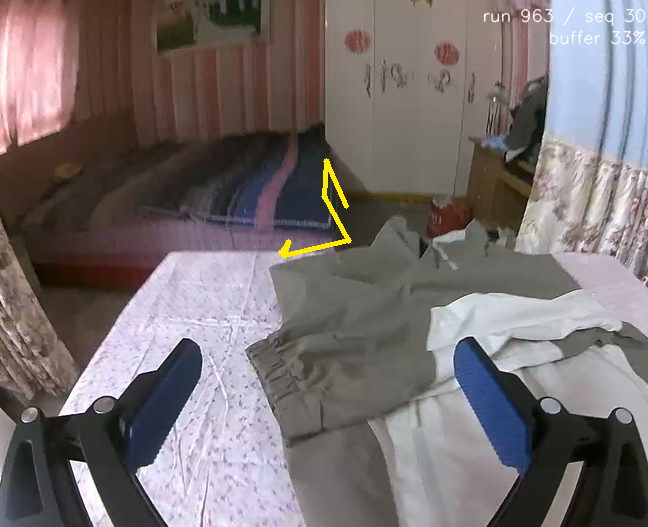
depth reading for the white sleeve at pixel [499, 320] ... 0.29m
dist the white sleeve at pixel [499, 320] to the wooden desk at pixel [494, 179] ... 1.72m
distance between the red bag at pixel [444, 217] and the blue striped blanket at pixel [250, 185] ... 1.31m
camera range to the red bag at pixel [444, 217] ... 1.99m
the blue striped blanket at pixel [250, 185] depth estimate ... 1.44m
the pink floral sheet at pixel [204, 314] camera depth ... 0.40m
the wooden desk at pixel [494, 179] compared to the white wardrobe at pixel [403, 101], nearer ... The wooden desk
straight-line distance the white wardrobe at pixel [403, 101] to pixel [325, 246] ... 1.70m
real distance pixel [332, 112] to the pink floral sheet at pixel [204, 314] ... 2.35m
